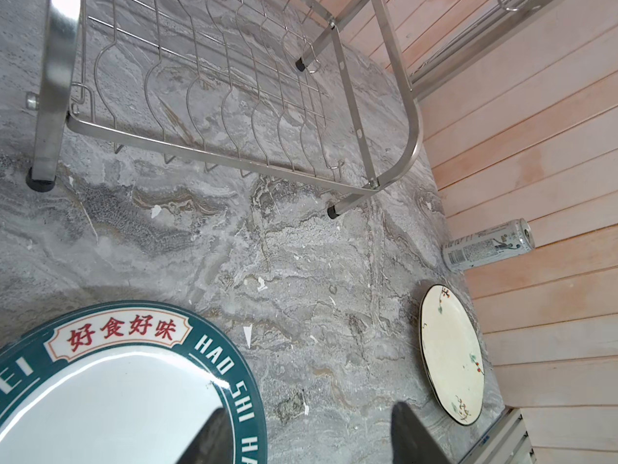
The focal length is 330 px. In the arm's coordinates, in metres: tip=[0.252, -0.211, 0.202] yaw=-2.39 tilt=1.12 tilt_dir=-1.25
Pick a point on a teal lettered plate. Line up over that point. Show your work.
Teal lettered plate: at (64, 430)
Spot straight below the gripper: (117, 427)
Offset right in the picture ≈ -0.030 m
Offset up in the picture ≈ -0.001 m
Picture right, in the arm's axes = (cos(yaw), sin(yaw)) = (cos(-2.39), sin(-2.39)) = (-0.731, -0.683)
Picture up, in the arm's axes = (-sin(yaw), cos(yaw)) = (0.683, -0.731)
Move = offset right × picture right + offset up × picture up = -0.030 × (-0.731, -0.683) + (-0.001) × (0.683, -0.731) = (0.021, 0.021) m
Target = tip + move = (0.252, -0.211) + (0.021, 0.021) = (0.273, -0.190) m
Distance to move = √(0.021² + 0.021²) = 0.030 m
Lined up before the move (within 0.02 m)? 0.030 ≥ 0.02, so no
